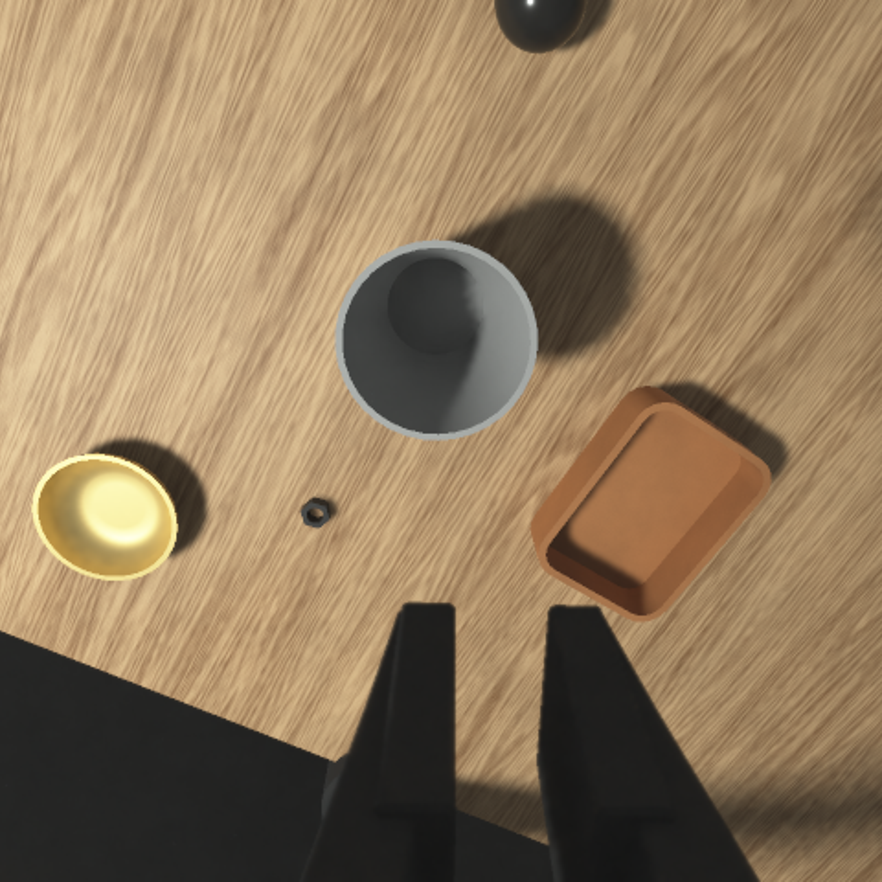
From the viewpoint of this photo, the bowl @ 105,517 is 41.6 centimeters away.
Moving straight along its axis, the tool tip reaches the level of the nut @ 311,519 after 30.8 centimeters.
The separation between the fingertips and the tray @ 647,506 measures 35.6 centimeters.
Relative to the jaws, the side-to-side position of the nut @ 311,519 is 9.5 centimeters to the left.
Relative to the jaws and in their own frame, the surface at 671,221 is 11.3 centimeters to the right, 5.6 centimeters up and 31.5 centimeters forward.
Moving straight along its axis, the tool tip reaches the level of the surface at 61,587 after 30.9 centimeters.
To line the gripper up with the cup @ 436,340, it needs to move 1.6 centimeters to the left.
